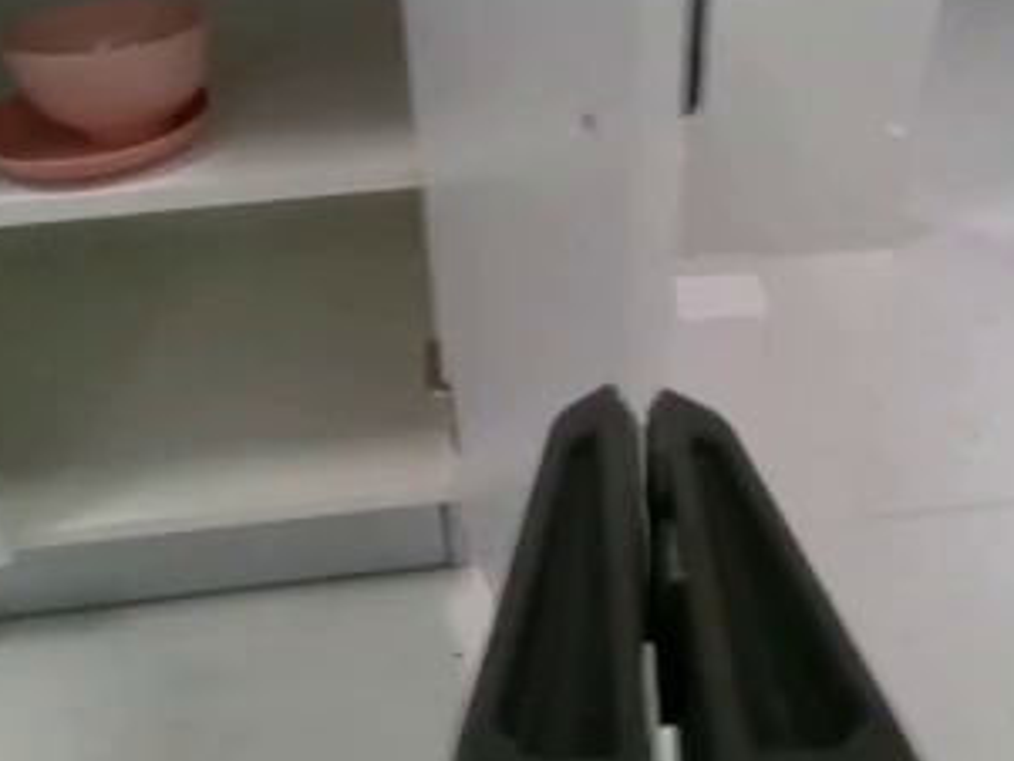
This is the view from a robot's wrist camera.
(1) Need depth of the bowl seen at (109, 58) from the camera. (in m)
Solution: About 0.69 m.
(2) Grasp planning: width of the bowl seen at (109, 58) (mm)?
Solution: Roughly 123 mm.
